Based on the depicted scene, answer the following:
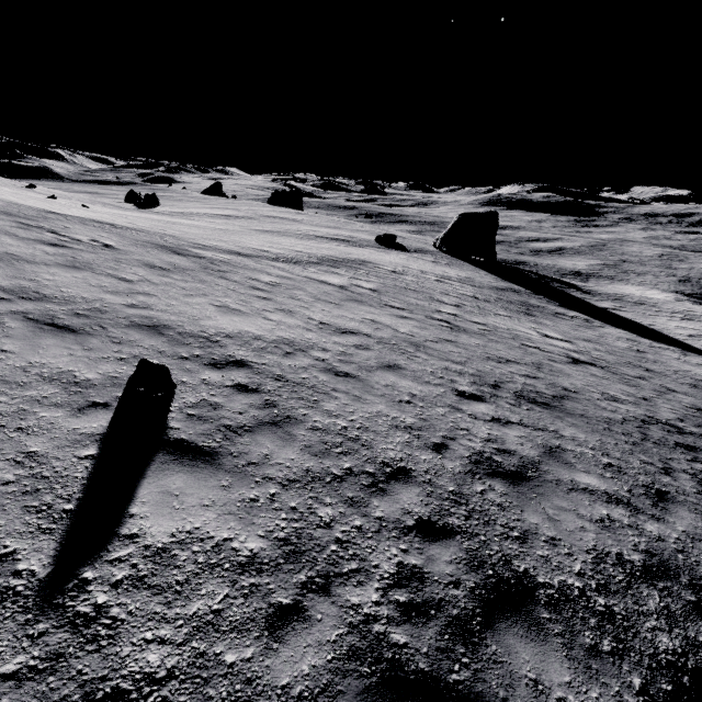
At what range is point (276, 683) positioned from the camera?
3.07 m

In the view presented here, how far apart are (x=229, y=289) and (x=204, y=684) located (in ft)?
35.4

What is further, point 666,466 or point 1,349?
point 666,466

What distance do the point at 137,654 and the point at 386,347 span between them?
28.4 ft

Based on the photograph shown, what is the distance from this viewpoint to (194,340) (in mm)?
8023

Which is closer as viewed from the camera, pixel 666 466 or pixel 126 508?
pixel 126 508

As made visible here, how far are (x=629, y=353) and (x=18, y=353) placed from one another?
2418 cm

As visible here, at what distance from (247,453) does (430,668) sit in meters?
3.45

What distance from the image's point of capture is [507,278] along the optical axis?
36531mm

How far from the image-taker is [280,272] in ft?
52.3

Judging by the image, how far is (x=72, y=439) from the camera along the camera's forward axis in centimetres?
472

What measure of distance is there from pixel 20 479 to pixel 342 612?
12.9 ft

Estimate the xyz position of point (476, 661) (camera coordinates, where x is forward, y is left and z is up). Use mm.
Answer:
(3691, -1321, -3270)

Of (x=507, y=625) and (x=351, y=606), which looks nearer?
(x=351, y=606)

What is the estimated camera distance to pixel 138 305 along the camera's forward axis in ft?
29.0

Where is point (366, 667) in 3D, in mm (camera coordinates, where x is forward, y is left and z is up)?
(3363, -152, -3032)

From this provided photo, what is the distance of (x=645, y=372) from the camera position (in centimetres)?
1588

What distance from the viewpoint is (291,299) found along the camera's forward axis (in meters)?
12.6

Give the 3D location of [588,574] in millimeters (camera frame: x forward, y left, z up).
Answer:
(5047, -3415, -3209)

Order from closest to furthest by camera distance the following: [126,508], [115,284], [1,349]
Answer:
[126,508] < [1,349] < [115,284]

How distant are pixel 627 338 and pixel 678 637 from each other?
23.7 m

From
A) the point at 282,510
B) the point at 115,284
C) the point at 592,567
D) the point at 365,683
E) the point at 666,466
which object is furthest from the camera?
the point at 115,284

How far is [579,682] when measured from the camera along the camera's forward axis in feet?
12.4
